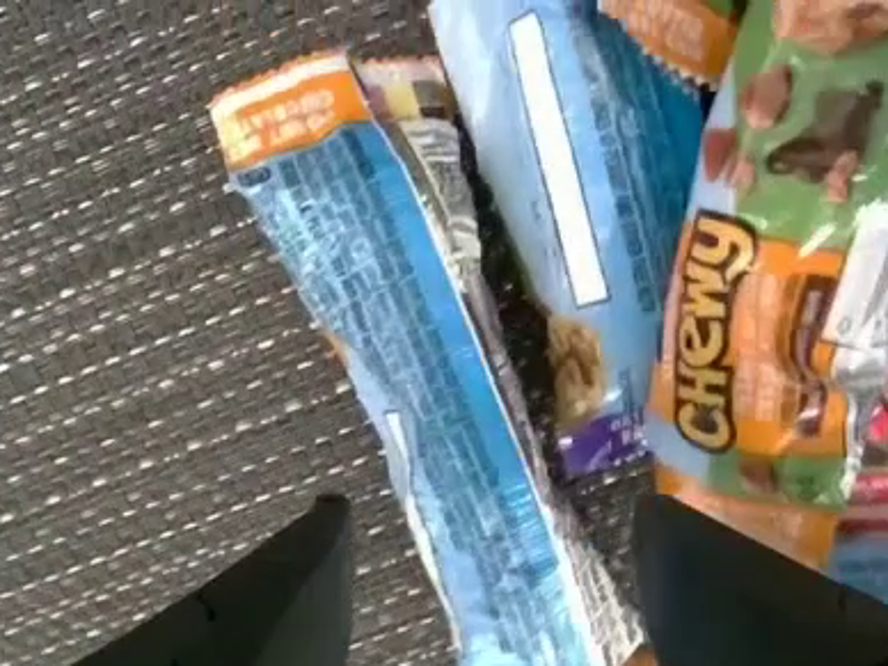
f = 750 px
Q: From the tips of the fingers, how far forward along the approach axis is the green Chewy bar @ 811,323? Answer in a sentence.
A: The forward offset of the green Chewy bar @ 811,323 from the gripper's fingertips along the gripper's pointing direction is 0.5 cm.
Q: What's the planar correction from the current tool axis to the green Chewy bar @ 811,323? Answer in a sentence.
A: The alignment correction needed for the green Chewy bar @ 811,323 in gripper coordinates is 4.1 cm to the right and 3.0 cm up.
